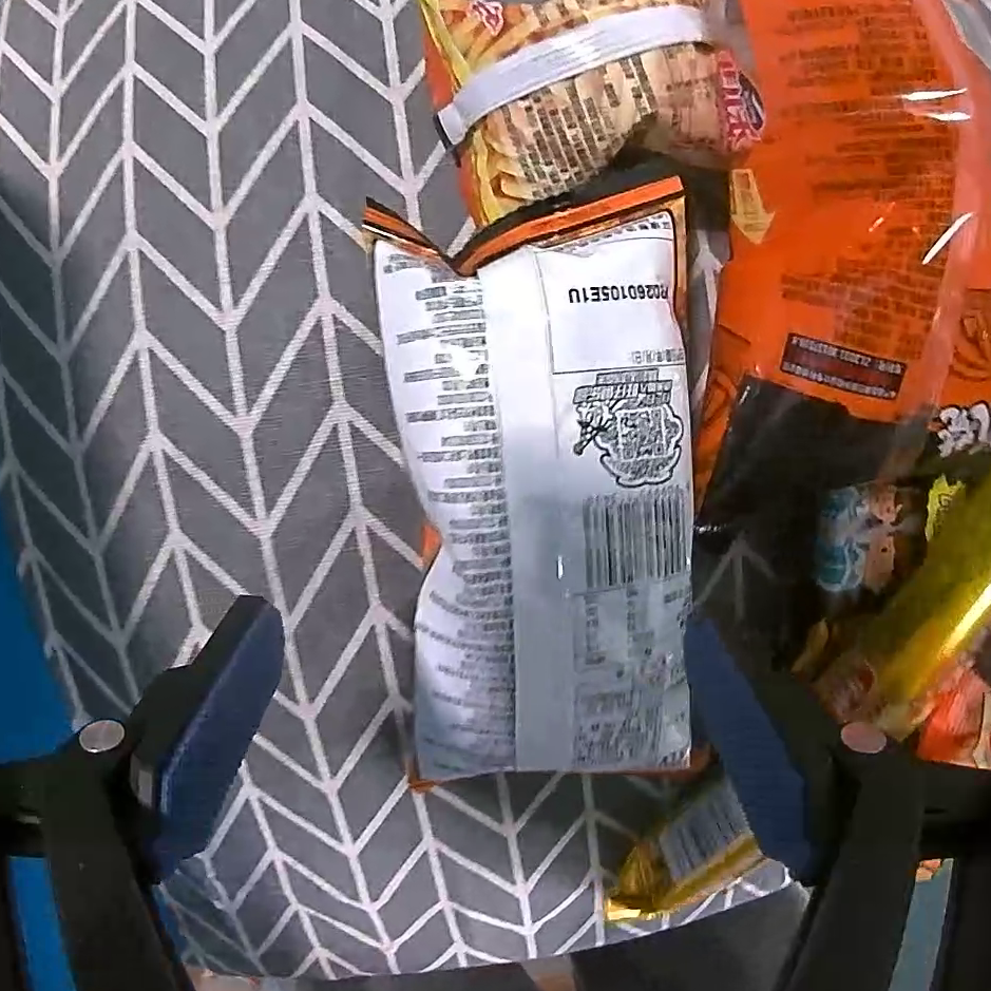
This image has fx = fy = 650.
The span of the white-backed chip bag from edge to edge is 57 mm.
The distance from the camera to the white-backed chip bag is 127 mm.
